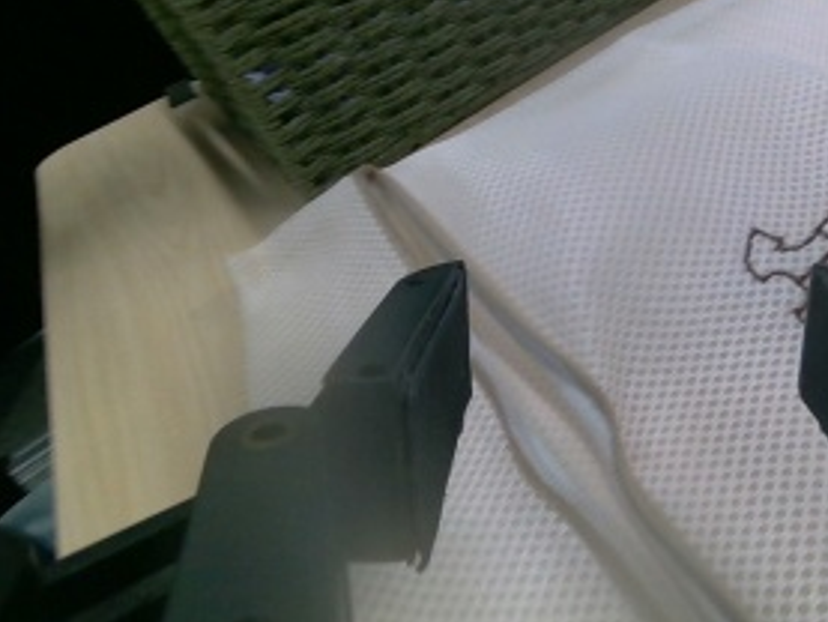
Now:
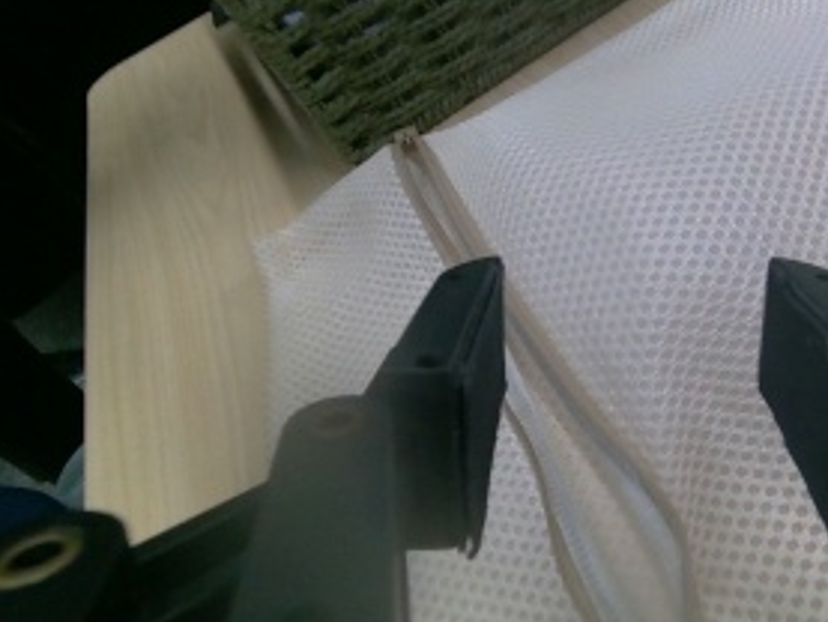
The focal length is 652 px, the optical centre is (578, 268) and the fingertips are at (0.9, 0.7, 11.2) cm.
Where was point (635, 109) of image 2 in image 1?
[558, 133]
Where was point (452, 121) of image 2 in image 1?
[406, 157]
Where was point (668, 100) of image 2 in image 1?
[584, 126]
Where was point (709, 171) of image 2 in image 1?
[621, 172]
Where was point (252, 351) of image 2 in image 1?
[225, 355]
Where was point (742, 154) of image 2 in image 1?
[644, 159]
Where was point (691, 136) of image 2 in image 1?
[606, 149]
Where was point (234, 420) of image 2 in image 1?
[211, 410]
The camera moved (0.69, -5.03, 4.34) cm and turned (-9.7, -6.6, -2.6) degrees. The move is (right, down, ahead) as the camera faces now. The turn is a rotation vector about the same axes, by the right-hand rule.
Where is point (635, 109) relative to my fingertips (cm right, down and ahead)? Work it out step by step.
Match in image 1: (558, 133)
Lens distortion: small
Corrected for the turn = (558, 133) rotated by (9.7, 6.6, 2.6) degrees = (643, 13)
Disparity in y = 13 - 109 = -96 px
Pixels from centre = 13 - 268 = -255 px
Depth = (focal length · move down - pixels from centre · move ahead) / disparity = (652 · (-5.03) - (-255) · 4.34) / (-96) = (-3279.56 - (-1106.7)) / (-96) = -2172.86 / (-96) = 22.6 cm
Right of the camera = (x - centre x) · depth / focal length = (635 - 578) · 22.6 / 652 = 2.0 cm
Down from the camera = (y - centre y) · depth / focal length = (109 - 268) · 22.6 / 652 = -5.5 cm
Offset = (right, down, depth) - fingertips = (2.0, -5.5, 22.6) - (0.9, 0.7, 11.2) = (1.1, -6.2, 11.4) cm
Between the fingers? no
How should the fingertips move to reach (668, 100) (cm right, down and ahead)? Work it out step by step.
Match in image 1: (584, 126)
Lens distortion: small
Corrected for the turn = (584, 126) rotated by (9.7, 6.6, 2.6) degrees = (672, 5)
Disparity in y = 5 - 100 = -95 px
Pixels from centre = 5 - 268 = -263 px
Depth = (focal length · move down - pixels from centre · move ahead) / disparity = (652 · (-5.03) - (-263) · 4.34) / (-95) = (-3279.56 - (-1141.42)) / (-95) = -2138.14 / (-95) = 22.5 cm
Right of the camera = (x - centre x) · depth / focal length = (668 - 578) · 22.5 / 652 = 3.1 cm
Down from the camera = (y - centre y) · depth / focal length = (100 - 268) · 22.5 / 652 = -5.8 cm
Offset = (right, down, depth) - fingertips = (3.1, -5.8, 22.5) - (0.9, 0.7, 11.2) = (2.2, -6.5, 11.3) cm
Between the fingers? no
